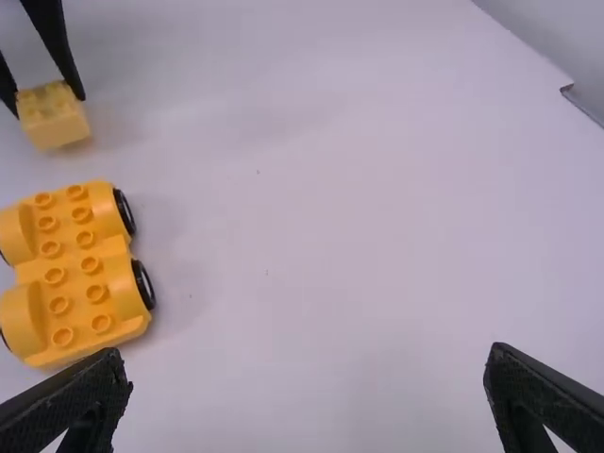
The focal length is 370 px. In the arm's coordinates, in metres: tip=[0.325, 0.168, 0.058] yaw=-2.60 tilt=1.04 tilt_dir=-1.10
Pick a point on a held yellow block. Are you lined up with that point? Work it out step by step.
Held yellow block: at (52, 118)
Spot straight below the gripper: (283, 415)
Offset right in the image ≈ -0.145 m
Offset up in the image ≈ 0.156 m
Image right, in the arm's axes = (cos(yaw), sin(yaw)) = (cos(-2.60), sin(-2.60)) = (-0.857, -0.516)
Image up, in the arm's axes = (-sin(yaw), cos(yaw)) = (0.516, -0.857)
Move = offset right * image right + offset up * image up = -0.145 * (-0.857, -0.516) + 0.156 * (0.516, -0.857) = (0.205, -0.059) m
Target = tip + move = (0.325, 0.168) + (0.205, -0.059) = (0.530, 0.109) m
Distance to move = sqrt(0.205^2 + (-0.059)^2) = 0.213 m
Lined up (within 0.02 m)? 0.213 >= 0.02, so no
